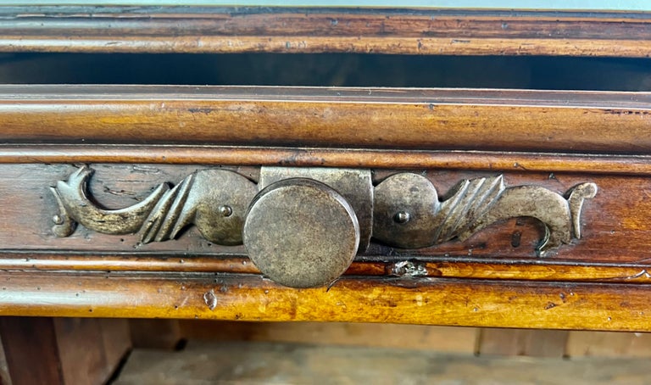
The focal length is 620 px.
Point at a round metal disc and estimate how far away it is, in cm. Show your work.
Position in the image: (301, 233)
Edge pixels: (247, 214), (356, 253)
Apparent size = √((356 − 247)² + (253 − 214)²) = 116 px
Physical size ≈ 3.9 cm
Depth = focal length × physical size / apparent size = 620 × 3.9 / 116 = 20.8 cm
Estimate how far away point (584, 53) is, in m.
0.287
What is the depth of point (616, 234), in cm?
23.2
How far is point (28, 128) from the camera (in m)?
0.219
